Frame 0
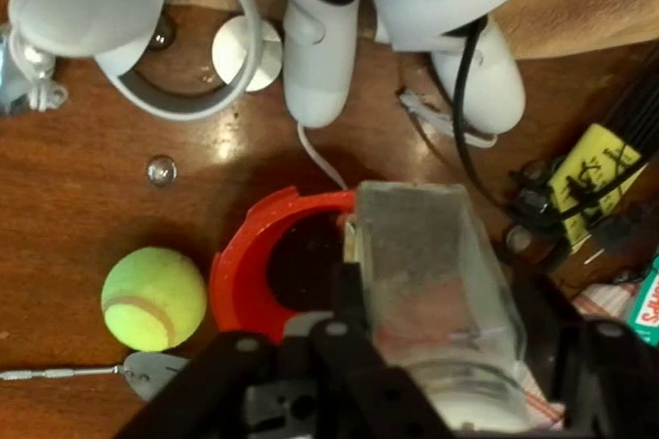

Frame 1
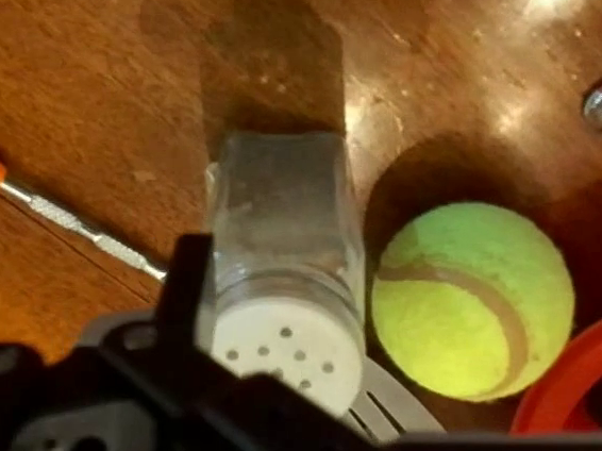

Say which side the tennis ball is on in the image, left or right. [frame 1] right
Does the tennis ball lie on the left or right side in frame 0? left
